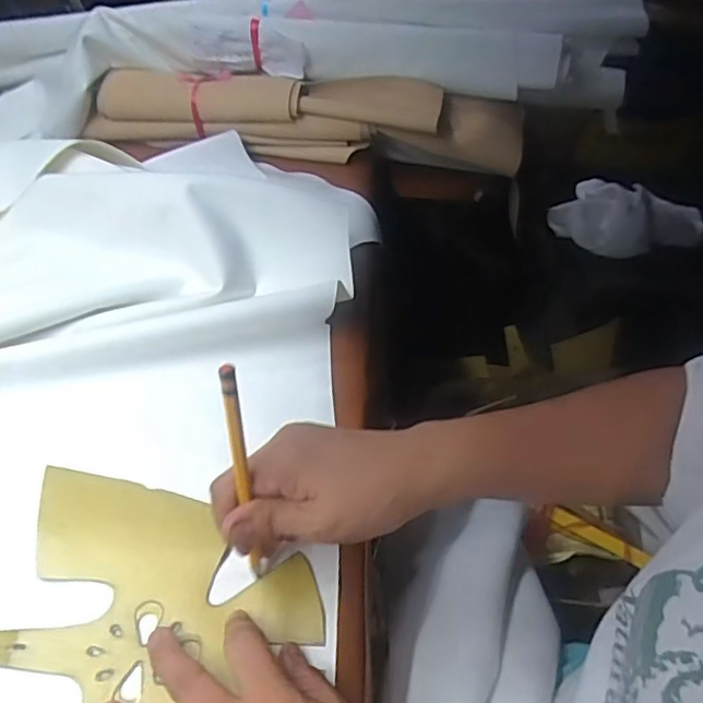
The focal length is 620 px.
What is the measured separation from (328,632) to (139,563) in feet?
0.409

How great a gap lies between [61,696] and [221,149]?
0.555 m

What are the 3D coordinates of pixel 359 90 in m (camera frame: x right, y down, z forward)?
(0.010, -0.305, 0.718)

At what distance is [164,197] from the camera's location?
0.561 m

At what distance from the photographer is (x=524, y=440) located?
1.190 feet

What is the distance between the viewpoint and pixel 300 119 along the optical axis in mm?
722

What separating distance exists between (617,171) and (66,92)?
77.4 cm

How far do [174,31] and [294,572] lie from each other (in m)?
0.628

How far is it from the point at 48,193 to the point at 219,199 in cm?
17.7

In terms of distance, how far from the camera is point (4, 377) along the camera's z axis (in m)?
0.466

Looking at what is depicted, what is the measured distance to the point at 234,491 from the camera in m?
0.332

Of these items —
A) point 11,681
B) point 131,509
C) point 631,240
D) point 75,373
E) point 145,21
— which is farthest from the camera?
point 631,240

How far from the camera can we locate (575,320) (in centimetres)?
104.3

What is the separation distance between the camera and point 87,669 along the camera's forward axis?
34.1 cm

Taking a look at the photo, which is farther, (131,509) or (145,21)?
(145,21)

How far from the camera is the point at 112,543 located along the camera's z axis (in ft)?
1.281

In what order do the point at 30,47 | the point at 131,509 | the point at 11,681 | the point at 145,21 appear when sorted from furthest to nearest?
the point at 30,47 > the point at 145,21 > the point at 131,509 > the point at 11,681

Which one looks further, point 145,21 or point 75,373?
point 145,21

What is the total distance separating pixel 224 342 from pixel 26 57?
56.2 centimetres

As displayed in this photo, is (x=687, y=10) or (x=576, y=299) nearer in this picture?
(x=687, y=10)

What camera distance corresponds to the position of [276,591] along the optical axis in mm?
375

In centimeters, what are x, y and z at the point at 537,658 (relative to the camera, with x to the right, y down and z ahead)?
(12.9, 21.3, 42.5)

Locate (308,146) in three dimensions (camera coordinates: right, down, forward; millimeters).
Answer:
(-52, -247, 743)
